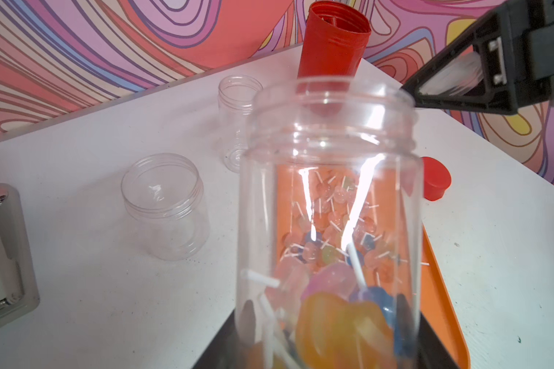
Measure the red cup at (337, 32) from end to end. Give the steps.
Real span ~ 12.5 cm
Endpoints: (330, 74), (342, 3)
Apparent span = sqrt((342 - 330)**2 + (74 - 3)**2) = 72 px
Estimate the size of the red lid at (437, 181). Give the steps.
Real span ~ 6.6 cm
Endpoints: (436, 159), (438, 199)
Apparent span = sqrt((438 - 436)**2 + (199 - 159)**2) = 40 px
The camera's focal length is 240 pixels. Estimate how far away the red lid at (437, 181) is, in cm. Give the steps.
Distance from the camera = focal length * real span / apparent span = 240 * 6.6 / 40 = 39.6 cm
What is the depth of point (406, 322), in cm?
7.9
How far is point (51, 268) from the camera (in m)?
0.245
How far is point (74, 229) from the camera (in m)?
0.270
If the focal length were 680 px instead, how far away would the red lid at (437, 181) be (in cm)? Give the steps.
Distance from the camera = focal length * real span / apparent span = 680 * 6.6 / 40 = 112.2 cm
